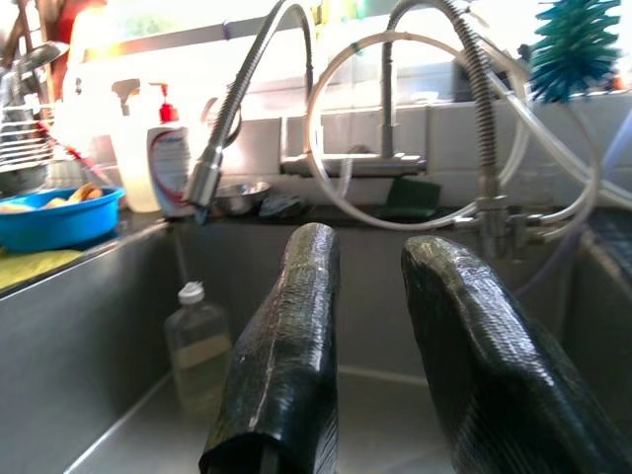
nearest to cam (the spot at pixel (x=548, y=45)|the spot at pixel (x=47, y=186)) = The spot at pixel (x=548, y=45)
larger camera distance the spot at pixel (x=88, y=93) or the spot at pixel (x=269, y=207) = The spot at pixel (x=88, y=93)
the spot at pixel (x=161, y=53) rearward offset from the spot at pixel (x=190, y=382) = 0.087 m
d(the spot at pixel (x=190, y=382), the spot at pixel (x=47, y=186)) = 0.395 m
the spot at pixel (x=141, y=85) distance from lens = 0.563 m
